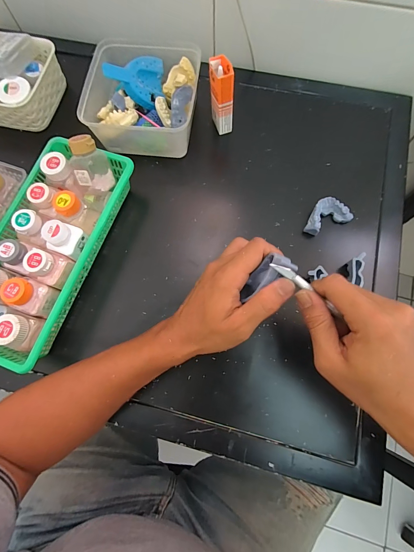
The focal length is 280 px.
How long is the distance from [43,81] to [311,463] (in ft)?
2.20

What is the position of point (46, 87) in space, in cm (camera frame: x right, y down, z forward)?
(-26.4, -30.9, 45.6)

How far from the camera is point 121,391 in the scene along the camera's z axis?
29.9 centimetres

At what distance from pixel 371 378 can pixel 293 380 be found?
0.476 ft

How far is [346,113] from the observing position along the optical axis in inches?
18.20

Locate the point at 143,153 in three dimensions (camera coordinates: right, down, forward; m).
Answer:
(-0.103, -0.198, 0.448)

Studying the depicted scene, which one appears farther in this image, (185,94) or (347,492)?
(185,94)

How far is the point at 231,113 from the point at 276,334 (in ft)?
1.10

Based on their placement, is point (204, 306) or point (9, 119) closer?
point (204, 306)

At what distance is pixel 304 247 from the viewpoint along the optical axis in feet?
1.32

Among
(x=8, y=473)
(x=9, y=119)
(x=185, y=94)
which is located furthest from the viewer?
(x=9, y=119)

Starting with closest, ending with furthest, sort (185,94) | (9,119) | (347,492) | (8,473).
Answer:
(8,473), (347,492), (185,94), (9,119)

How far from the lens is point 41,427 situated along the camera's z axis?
27.9cm

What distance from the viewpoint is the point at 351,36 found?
0.42 meters

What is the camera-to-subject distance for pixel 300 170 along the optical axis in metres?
0.44

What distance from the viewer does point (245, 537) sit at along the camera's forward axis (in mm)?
406

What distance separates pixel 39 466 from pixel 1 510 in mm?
59

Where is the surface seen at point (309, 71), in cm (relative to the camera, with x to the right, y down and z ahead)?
(17.5, -34.9, 47.3)

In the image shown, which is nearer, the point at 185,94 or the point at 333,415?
the point at 333,415

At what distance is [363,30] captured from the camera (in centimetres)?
40.9

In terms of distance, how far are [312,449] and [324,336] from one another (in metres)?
0.18

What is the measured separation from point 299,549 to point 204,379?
31.5cm

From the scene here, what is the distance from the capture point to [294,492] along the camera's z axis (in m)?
0.43
